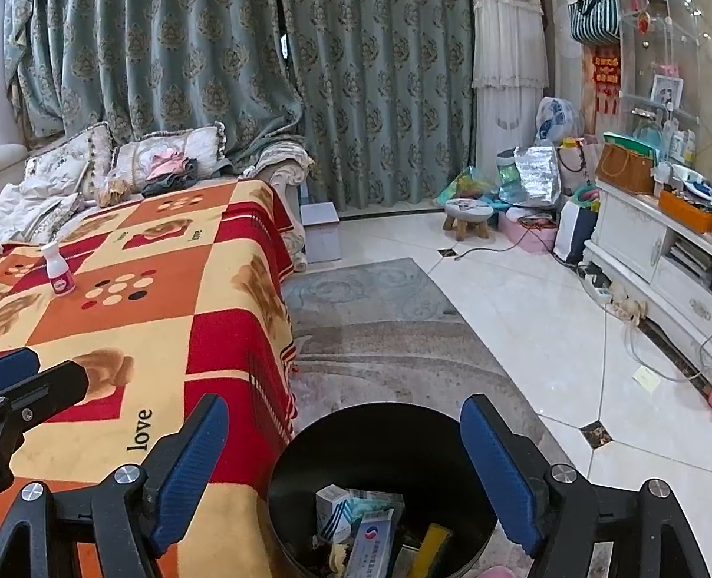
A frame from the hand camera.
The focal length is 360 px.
Input: what is distance of the pink label at (59,273) to the camera
Options: 81.6 cm | 34.9 cm | 53.4 cm
Output: 53.4 cm
Input: What's the length of the vector from the grey rug at (366,311) to the black round bin at (395,441)?
Options: 287.2 cm | 499.2 cm | 165.3 cm | 95.1 cm
Output: 95.1 cm
Input: What distance is the point at (439,402) from the camera at?
Options: 92.8 cm | 39.4 cm | 60.5 cm
Output: 92.8 cm
Input: The grey rug at (366,311) vs the point at (184,120): is the first one nearer the camera?
Options: Yes | No
Output: Yes
Input: From where the camera is, is the point at (332,98) the more distant one compared to the point at (39,345)?
Options: No | Yes
Output: Yes
Input: What's the distance from my viewpoint to the black round bin at (395,441)?
Options: 20.1 cm | 36.5 cm
Output: 36.5 cm
Input: So how far away from us is the point at (494,445) in this picture?
Options: 2.3 cm | 4.6 cm | 18.1 cm | 9.2 cm
Output: 9.2 cm
Input: please estimate depth for the point at (305,305)
Options: 43.3 cm | 135.0 cm | 238.2 cm | 76.5 cm
Output: 135.0 cm
